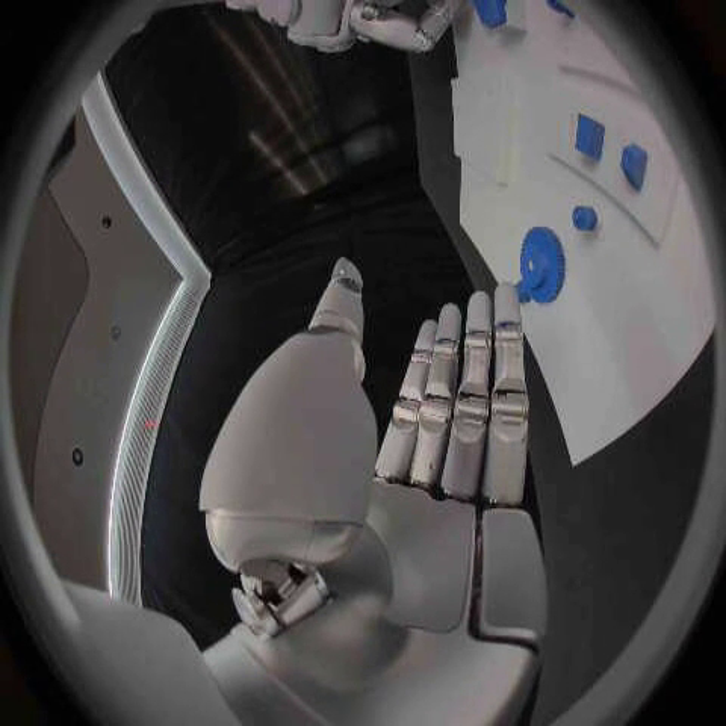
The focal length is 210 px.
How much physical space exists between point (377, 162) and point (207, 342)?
1463mm

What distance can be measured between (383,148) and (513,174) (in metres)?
1.255

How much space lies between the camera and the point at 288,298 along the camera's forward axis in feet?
3.531

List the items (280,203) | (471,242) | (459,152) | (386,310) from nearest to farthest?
(459,152), (471,242), (386,310), (280,203)

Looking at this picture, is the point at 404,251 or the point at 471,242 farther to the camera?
the point at 404,251

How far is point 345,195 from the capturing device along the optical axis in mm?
1242

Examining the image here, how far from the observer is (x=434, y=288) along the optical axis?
87.1cm

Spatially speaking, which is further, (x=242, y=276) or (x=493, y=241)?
(x=242, y=276)

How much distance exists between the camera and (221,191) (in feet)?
3.295

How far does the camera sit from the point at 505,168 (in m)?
0.158

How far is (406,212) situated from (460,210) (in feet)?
3.319

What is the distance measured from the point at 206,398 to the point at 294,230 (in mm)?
1119

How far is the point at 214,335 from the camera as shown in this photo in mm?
1135

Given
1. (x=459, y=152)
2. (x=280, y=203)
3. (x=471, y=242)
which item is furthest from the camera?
(x=280, y=203)

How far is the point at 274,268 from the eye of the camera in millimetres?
1252

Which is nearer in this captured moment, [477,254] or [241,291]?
[477,254]

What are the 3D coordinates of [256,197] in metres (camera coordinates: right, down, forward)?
(-0.765, -0.929, 1.125)

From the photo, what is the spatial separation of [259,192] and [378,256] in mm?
936

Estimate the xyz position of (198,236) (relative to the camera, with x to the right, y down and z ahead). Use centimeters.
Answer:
(-133.4, -81.2, 118.6)

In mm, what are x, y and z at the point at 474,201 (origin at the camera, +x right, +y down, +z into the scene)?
(177, -213, 267)

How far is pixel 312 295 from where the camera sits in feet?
3.400

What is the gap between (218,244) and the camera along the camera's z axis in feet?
4.267

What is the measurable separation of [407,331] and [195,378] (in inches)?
49.54
